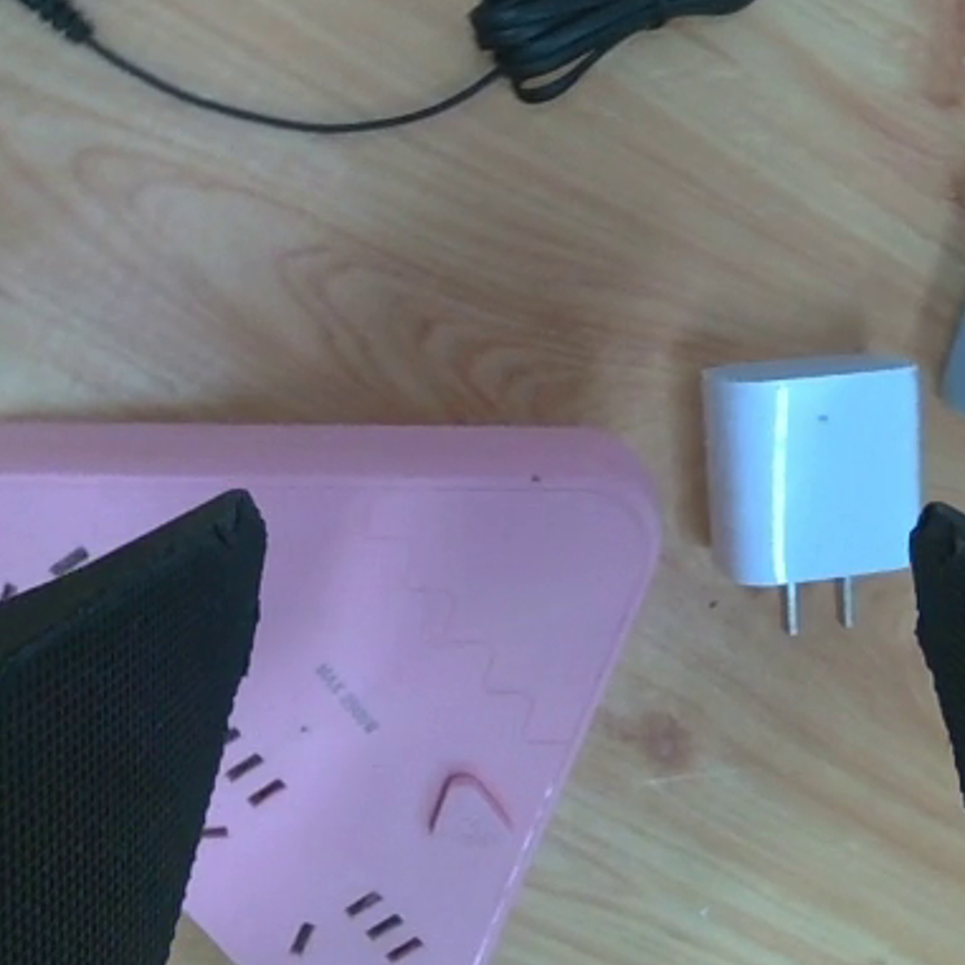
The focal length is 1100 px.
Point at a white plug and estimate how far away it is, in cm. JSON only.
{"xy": [814, 419], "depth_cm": 21.5}
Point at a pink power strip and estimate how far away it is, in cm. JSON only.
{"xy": [464, 538], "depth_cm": 18.7}
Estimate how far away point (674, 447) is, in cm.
23.9
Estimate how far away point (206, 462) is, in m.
0.188
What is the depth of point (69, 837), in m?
0.100
